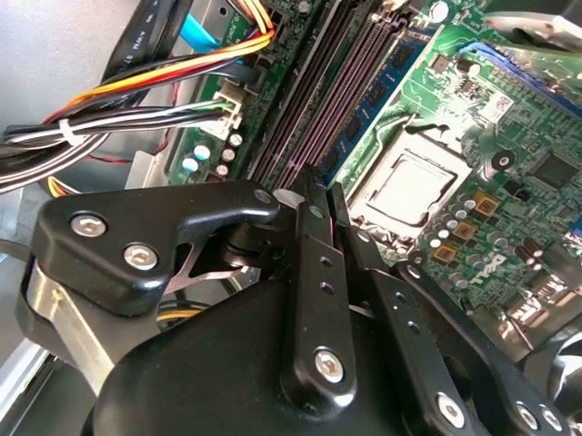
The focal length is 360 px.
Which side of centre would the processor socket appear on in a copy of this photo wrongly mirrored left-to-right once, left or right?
left
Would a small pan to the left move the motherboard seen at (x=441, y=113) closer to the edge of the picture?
yes
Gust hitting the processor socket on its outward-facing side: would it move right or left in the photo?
left
